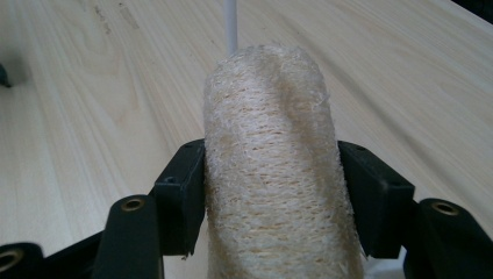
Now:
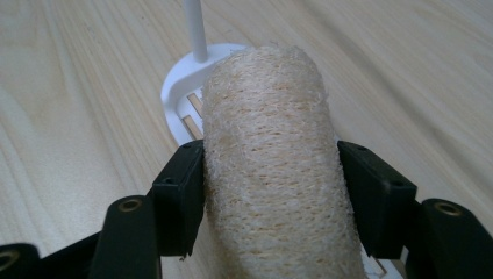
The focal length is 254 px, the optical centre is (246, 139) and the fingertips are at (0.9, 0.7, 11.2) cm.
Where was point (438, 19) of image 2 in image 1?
[413, 56]
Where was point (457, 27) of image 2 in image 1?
[428, 62]
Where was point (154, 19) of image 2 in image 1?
[198, 56]
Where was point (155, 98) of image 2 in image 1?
[199, 110]
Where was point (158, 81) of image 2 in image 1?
[201, 99]
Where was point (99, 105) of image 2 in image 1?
[161, 114]
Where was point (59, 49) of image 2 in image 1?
[133, 76]
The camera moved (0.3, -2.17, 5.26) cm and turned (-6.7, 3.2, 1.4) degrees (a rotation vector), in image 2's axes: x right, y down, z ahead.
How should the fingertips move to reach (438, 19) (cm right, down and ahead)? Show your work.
Match in image 1: (413, 56)
Lens distortion: small
Without the rotation = (413, 56) rotated by (6.7, -3.2, -1.4) degrees = (398, 21)
Disparity in x = 398 − 438 = -40 px
Pixels from centre = 398 − 246 = 152 px
Depth = (focal length × move right − pixels from centre × move ahead) ÷ disparity = (254 × 0.3 − 152 × 5.26) ÷ (-40) = (76.2 − 799.52) ÷ (-40) = -723.32 ÷ (-40) = 18.1 cm
Right of the camera ≈ 13.9 cm
Down from the camera ≈ -8.7 cm
From the fingertips = (right, down, depth) − fingertips = (13.9, -8.7, 18.1) − (0.9, 0.7, 11.2) = (13.0, -9.4, 6.9) cm
Is that point where the fingertips would close? no
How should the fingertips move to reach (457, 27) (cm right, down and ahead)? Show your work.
Match in image 1: (428, 62)
Lens distortion: small
Without the rotation = (428, 62) rotated by (6.7, -3.2, -1.4) degrees = (412, 28)
Disparity in x = 412 − 457 = -45 px
Pixels from centre = 412 − 246 = 166 px
Depth = (focal length × move right − pixels from centre × move ahead) ÷ disparity = (254 × 0.3 − 166 × 5.26) ÷ (-45) = (76.2 − 873.16) ÷ (-45) = -796.96 ÷ (-45) = 17.7 cm
Right of the camera ≈ 14.9 cm
Down from the camera ≈ -7.9 cm
From the fingertips = (right, down, depth) − fingertips = (14.9, -7.9, 17.7) − (0.9, 0.7, 11.2) = (14.0, -8.6, 6.5) cm
Is that point where the fingertips would close? no
